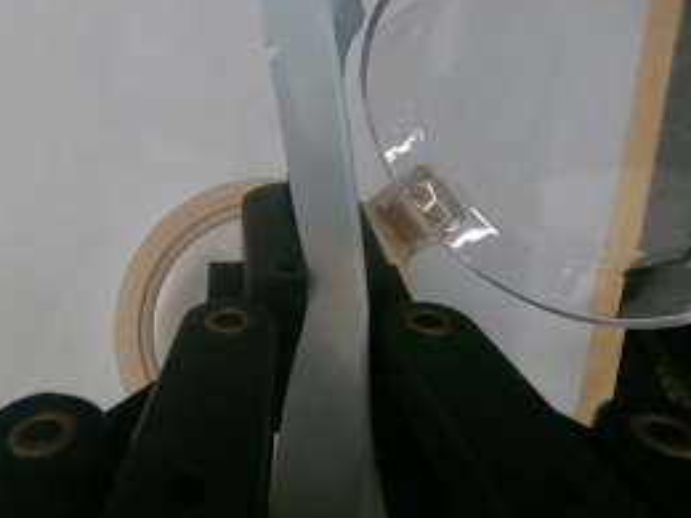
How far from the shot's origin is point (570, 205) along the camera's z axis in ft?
0.931

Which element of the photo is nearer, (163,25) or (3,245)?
(3,245)

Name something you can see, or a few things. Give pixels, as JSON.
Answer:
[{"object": "clear round plastic container", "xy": [586, 128]}, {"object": "pale grey-blue strip", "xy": [317, 195]}]

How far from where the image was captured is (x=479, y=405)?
0.219ft

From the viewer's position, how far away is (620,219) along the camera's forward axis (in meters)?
0.292

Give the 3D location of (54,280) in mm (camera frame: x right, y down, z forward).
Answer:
(-120, 9, 223)

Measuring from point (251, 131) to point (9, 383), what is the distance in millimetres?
145

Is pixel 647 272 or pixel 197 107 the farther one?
pixel 197 107

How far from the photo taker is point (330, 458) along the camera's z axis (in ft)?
0.252

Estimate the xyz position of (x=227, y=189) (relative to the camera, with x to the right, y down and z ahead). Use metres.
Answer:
(-0.032, -0.018, 0.150)

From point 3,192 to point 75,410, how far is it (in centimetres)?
19.9

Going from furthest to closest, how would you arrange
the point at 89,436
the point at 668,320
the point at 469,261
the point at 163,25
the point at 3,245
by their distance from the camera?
the point at 163,25, the point at 3,245, the point at 469,261, the point at 668,320, the point at 89,436

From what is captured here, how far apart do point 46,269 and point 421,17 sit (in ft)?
0.601

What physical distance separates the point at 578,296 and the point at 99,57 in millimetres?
210

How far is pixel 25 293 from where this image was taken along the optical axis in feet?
0.719

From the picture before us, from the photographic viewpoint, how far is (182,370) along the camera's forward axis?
6.7 cm

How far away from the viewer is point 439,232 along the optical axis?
0.149 metres

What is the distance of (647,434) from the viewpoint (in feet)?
0.224
